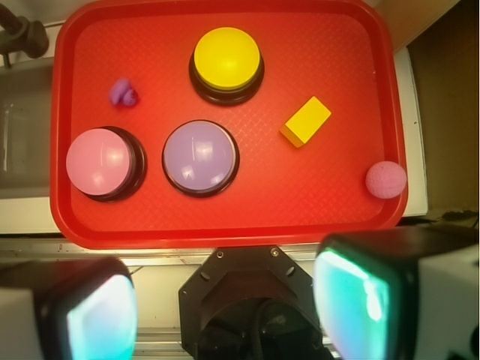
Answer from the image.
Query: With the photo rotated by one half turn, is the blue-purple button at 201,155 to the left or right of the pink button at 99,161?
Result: left
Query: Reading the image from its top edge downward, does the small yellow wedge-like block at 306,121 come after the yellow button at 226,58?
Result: yes
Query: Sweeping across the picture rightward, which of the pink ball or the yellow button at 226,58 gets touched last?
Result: the pink ball
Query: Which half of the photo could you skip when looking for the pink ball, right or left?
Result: left
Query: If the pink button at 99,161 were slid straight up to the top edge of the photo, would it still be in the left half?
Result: yes
